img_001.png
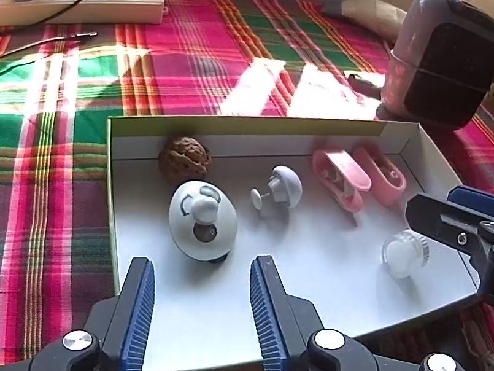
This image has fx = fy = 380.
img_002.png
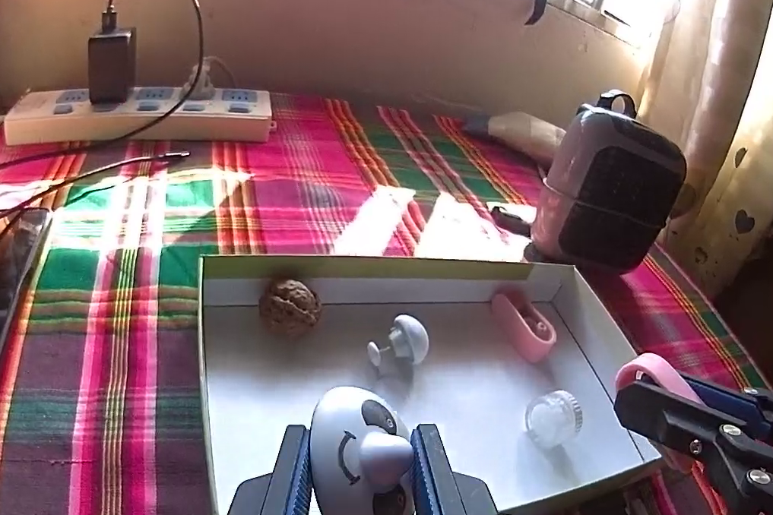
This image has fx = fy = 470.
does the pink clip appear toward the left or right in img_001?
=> Right.
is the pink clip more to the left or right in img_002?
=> Right.
